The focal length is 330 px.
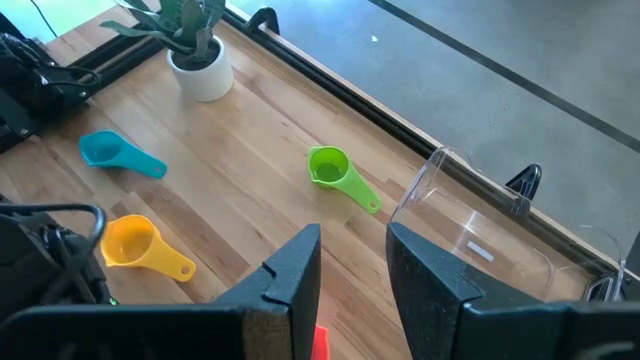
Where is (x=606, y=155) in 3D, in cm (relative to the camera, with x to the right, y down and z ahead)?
(133.4, -11.9, 153.3)

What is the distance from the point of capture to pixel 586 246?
0.47m

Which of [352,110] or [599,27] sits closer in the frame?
[352,110]

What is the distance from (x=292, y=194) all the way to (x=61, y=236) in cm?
31.4

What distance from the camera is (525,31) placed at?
191.0cm

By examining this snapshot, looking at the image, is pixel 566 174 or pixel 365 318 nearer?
pixel 365 318

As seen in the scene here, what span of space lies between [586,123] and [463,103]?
0.61 metres

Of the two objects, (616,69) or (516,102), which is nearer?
(516,102)

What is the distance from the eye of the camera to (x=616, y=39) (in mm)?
1880

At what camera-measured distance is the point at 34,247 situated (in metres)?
0.23

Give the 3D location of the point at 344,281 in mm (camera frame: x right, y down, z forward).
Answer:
(26, 145, 466)

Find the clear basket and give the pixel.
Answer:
[470,220]

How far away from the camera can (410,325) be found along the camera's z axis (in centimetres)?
8.5

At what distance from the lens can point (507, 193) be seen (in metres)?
0.51

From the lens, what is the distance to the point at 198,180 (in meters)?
0.53

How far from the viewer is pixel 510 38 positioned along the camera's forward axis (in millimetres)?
1880

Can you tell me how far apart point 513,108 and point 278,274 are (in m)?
1.90

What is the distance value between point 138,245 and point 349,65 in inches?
60.75
